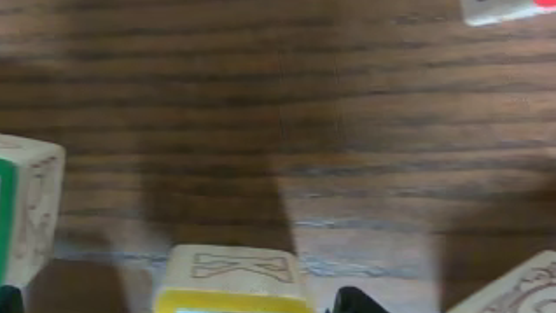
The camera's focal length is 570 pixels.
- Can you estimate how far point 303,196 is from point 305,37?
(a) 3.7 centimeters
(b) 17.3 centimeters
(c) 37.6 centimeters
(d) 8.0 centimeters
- a
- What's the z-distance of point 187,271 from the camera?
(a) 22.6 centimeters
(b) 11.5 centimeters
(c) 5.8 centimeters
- b
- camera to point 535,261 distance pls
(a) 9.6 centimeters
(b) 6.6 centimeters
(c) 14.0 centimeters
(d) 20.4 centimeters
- c
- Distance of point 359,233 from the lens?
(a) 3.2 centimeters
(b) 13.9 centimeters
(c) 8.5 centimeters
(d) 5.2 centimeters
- b
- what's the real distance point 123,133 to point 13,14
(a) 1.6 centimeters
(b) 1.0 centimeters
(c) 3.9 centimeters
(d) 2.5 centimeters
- c
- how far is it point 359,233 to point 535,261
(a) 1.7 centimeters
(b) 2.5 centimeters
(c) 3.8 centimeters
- c
